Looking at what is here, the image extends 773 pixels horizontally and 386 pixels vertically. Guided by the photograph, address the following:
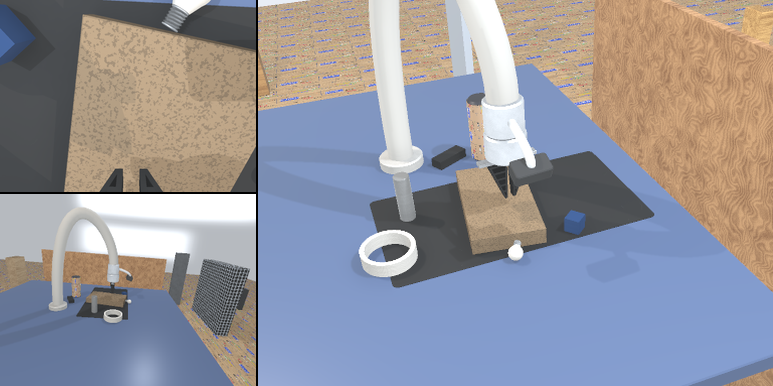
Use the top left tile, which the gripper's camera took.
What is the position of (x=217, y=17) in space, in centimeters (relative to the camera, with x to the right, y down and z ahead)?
(5.9, -5.2, 12.9)

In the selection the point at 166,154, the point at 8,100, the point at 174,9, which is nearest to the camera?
the point at 174,9

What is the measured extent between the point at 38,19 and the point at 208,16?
11.3 centimetres

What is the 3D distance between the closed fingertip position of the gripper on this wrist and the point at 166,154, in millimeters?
30

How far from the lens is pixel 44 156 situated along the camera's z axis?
0.583ft

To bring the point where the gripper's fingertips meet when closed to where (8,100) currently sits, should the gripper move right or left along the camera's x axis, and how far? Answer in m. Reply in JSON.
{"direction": "left", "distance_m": 0.097}

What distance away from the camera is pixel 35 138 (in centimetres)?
17.0

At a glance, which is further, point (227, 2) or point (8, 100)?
point (8, 100)

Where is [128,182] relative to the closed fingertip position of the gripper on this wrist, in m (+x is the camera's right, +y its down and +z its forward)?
(-0.002, 0.015, 0.025)

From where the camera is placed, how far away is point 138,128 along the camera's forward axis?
0.128 metres

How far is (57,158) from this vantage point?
17.8 cm

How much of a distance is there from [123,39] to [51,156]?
13.0 centimetres

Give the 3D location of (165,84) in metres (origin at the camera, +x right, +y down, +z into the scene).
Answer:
(0.022, -0.007, 0.116)

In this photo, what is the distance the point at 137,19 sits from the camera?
0.131m

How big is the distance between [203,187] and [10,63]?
0.171 meters

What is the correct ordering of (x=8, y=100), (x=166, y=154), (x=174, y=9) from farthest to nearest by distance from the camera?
1. (x=8, y=100)
2. (x=166, y=154)
3. (x=174, y=9)

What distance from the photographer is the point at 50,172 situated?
185 millimetres

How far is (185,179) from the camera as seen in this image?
144 millimetres

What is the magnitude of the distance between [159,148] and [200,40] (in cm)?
7.4

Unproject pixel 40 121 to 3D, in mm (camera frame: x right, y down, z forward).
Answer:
(-73, 22, 164)

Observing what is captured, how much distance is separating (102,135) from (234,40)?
111 millimetres

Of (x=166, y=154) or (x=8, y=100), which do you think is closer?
(x=166, y=154)

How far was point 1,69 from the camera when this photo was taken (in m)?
0.147

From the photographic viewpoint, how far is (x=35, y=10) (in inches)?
5.13

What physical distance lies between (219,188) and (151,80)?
10.1cm

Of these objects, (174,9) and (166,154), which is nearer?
(174,9)
